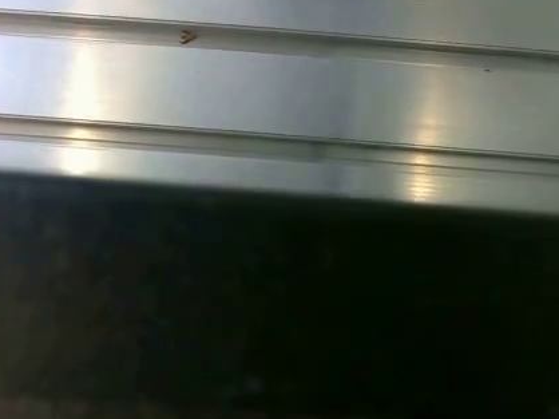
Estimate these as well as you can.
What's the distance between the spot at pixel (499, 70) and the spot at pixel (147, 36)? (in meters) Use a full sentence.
The spot at pixel (499, 70) and the spot at pixel (147, 36) sit about 0.136 m from each other.

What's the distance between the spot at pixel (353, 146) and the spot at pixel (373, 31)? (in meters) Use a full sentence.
The spot at pixel (353, 146) and the spot at pixel (373, 31) sit about 0.045 m from each other.

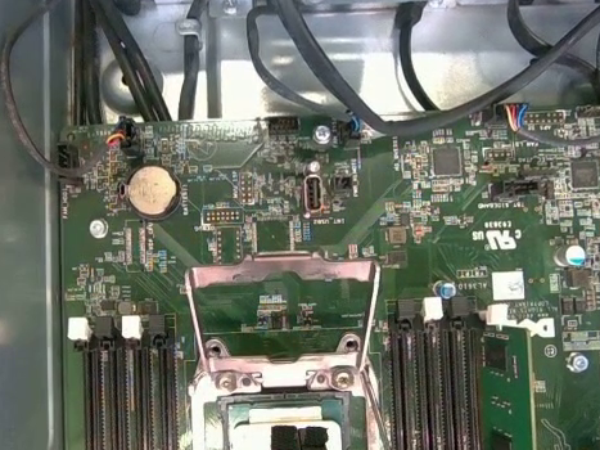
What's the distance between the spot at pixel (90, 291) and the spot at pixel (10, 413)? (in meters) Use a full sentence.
The spot at pixel (90, 291) and the spot at pixel (10, 413) sit about 0.056 m from each other.

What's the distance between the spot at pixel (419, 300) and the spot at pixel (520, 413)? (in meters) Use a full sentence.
The spot at pixel (419, 300) and the spot at pixel (520, 413) sit about 0.055 m from each other.

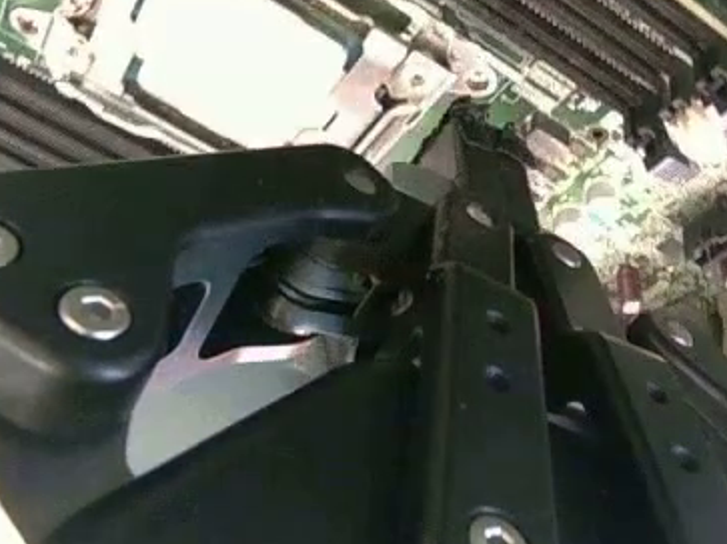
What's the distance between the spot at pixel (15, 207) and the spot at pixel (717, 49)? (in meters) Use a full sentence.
The spot at pixel (15, 207) and the spot at pixel (717, 49) sit about 0.134 m from each other.

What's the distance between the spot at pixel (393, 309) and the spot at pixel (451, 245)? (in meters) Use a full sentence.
The spot at pixel (393, 309) and the spot at pixel (451, 245) sit about 0.012 m from each other.

